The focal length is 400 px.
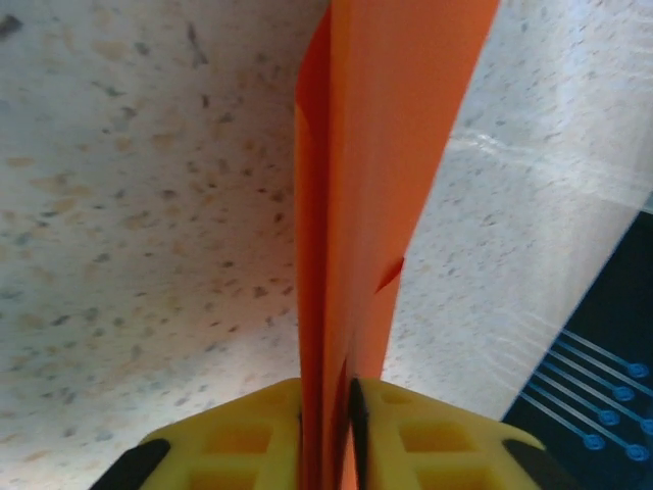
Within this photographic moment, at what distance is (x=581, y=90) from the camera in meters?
0.204

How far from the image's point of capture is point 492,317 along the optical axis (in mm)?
269

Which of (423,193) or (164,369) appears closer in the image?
(164,369)

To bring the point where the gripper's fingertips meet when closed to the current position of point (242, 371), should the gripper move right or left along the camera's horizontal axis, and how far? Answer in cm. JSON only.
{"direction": "left", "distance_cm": 2.6}

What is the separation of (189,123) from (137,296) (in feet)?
0.121

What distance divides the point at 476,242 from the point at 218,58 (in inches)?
6.15

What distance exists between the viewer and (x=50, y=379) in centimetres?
7.7

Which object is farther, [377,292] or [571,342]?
[571,342]

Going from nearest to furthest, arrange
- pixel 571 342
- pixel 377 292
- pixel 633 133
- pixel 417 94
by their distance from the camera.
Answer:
1. pixel 417 94
2. pixel 377 292
3. pixel 633 133
4. pixel 571 342

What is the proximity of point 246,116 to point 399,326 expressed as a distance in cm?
12.1

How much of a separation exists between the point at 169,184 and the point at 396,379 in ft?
0.517

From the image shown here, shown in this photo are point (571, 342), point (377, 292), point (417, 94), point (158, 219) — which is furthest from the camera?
point (571, 342)

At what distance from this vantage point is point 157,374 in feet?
0.310

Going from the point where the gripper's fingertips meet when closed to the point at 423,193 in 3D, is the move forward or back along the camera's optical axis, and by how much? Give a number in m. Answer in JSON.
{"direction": "forward", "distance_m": 0.047}

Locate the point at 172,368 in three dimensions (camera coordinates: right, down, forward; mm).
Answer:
(-38, 29, 97)

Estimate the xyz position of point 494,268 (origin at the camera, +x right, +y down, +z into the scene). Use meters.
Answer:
(0.096, 0.011, 0.229)

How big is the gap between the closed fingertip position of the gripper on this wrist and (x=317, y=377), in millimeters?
19

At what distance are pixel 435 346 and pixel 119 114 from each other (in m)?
0.192

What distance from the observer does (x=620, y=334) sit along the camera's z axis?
0.550 meters

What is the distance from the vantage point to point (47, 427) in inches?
3.18

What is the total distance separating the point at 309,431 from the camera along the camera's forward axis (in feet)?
0.251

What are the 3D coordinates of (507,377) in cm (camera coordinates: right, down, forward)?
(18.0, 12.8, 39.7)

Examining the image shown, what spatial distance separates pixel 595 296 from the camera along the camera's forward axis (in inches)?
23.08

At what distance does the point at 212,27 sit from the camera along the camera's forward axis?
0.229 feet

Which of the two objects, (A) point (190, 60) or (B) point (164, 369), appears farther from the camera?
(B) point (164, 369)

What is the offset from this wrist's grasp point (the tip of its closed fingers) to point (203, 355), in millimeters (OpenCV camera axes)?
(-33, -7, 9)

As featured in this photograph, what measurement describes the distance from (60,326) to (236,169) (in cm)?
4.5
